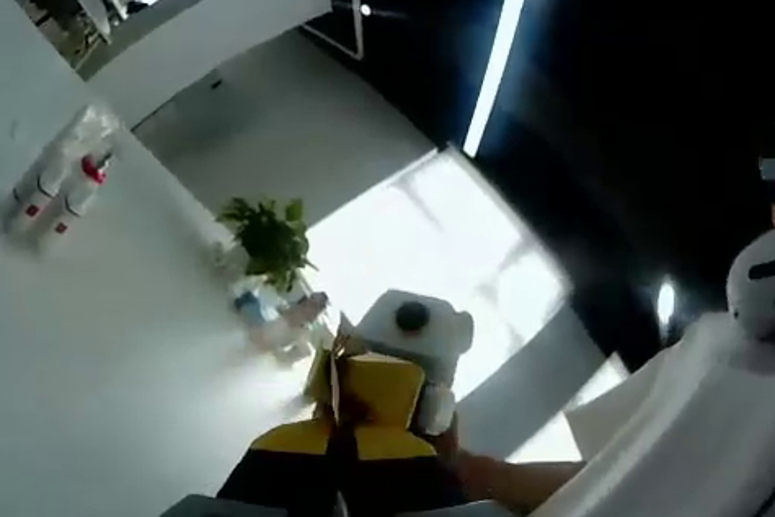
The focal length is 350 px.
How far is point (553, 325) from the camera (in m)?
2.44
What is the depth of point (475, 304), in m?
2.50
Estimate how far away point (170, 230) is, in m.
0.93
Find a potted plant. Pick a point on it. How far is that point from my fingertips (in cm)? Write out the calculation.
Where the fingertips would meet: pixel (340, 396), depth ≈ 12.4 cm
Potted plant: pixel (271, 235), depth ≈ 115.3 cm
Ahead = object depth − fingertip depth = 115.3 − 12.4 = 102.9 cm
Right of the fingertips ≈ -25.3 cm
Down from the fingertips ≈ -14.3 cm
Total distance = √(ahead² + right² + down²) = √(102.9² + (-25.3)² + (-14.3)²) = 106.9 cm
